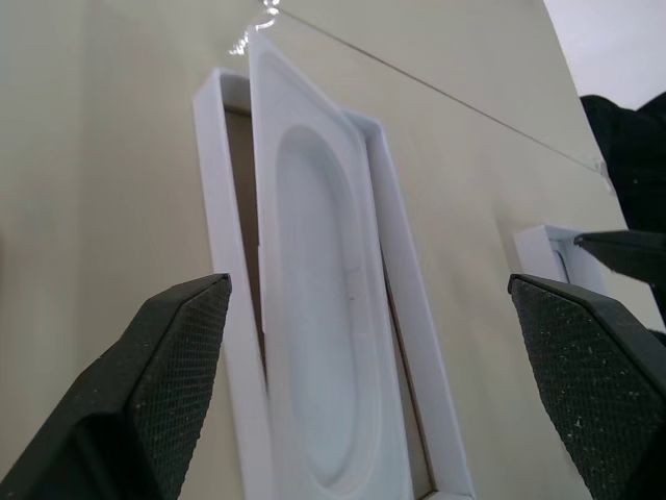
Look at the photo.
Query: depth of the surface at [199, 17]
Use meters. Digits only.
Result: 0.175
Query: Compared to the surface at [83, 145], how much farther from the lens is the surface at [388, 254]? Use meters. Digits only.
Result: 0.074
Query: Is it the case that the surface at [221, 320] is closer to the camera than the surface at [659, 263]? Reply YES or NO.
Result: YES
